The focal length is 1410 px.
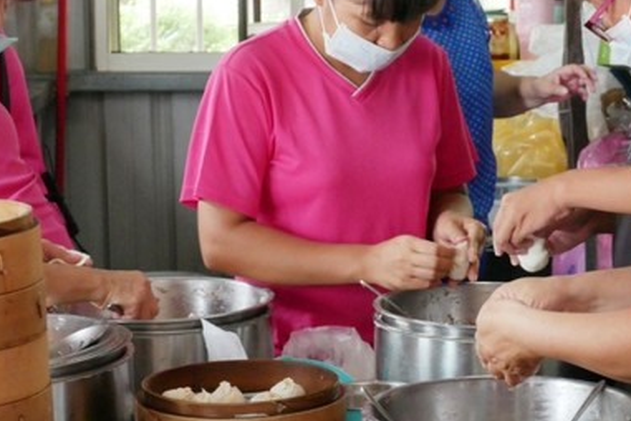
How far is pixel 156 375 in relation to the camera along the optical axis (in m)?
2.10

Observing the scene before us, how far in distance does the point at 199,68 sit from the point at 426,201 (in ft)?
12.1

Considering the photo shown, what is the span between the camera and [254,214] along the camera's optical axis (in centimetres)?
263

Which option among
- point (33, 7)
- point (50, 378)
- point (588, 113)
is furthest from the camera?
point (33, 7)

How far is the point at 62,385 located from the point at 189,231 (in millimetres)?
4454

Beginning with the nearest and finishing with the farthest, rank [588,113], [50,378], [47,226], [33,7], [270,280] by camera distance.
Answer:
1. [50,378]
2. [270,280]
3. [47,226]
4. [588,113]
5. [33,7]

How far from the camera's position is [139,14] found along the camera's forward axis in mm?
6453

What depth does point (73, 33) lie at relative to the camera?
20.6ft

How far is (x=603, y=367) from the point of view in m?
1.55

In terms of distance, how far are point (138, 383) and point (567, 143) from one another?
271 cm

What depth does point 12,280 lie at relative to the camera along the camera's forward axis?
5.46ft

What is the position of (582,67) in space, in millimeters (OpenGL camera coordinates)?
(675, 363, -3550)

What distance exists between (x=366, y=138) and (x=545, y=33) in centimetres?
253

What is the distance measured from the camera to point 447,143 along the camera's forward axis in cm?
288

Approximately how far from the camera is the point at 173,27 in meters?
6.49

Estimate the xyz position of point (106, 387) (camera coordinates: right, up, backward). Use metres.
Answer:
(-0.31, -0.26, -2.09)

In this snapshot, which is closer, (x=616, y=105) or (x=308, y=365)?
(x=308, y=365)

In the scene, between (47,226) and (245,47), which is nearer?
(245,47)

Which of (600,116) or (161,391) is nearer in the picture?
(161,391)

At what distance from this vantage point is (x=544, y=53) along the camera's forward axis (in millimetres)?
5029

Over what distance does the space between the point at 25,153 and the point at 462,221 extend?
1.42 m

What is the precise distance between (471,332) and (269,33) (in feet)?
2.85

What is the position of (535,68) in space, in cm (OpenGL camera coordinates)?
(76, 49, -487)
